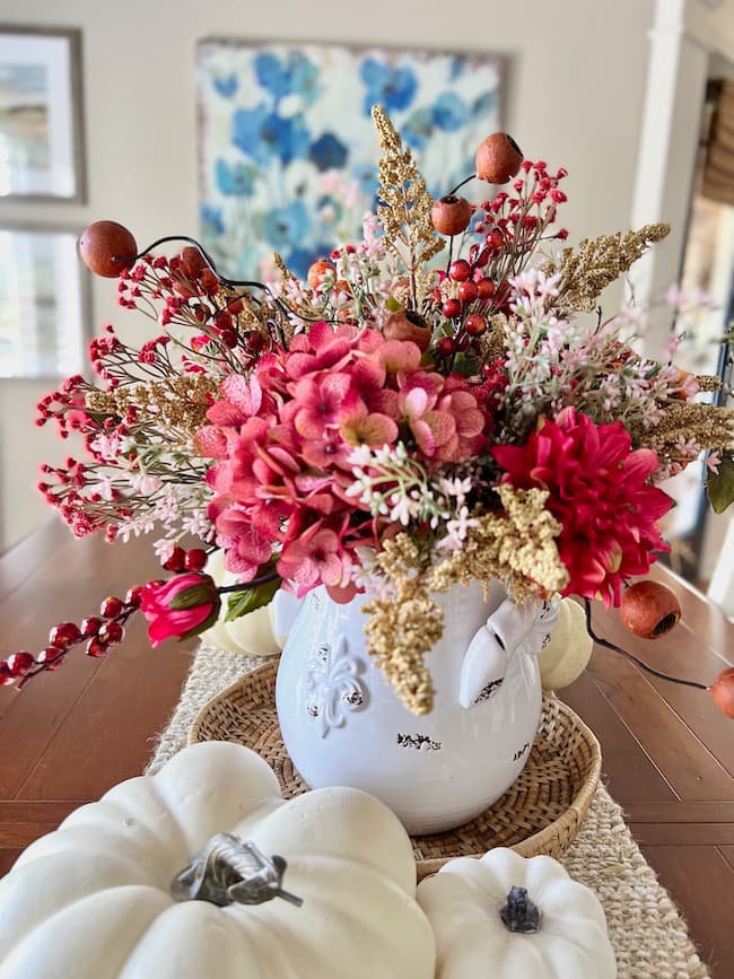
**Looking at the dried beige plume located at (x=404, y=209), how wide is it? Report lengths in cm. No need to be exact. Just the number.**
4

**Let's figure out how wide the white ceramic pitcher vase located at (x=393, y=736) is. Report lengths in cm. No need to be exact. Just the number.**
20

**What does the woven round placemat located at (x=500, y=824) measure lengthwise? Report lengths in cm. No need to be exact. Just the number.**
34

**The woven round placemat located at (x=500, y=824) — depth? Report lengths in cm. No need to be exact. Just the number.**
91

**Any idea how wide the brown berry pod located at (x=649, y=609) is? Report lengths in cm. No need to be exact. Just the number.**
4

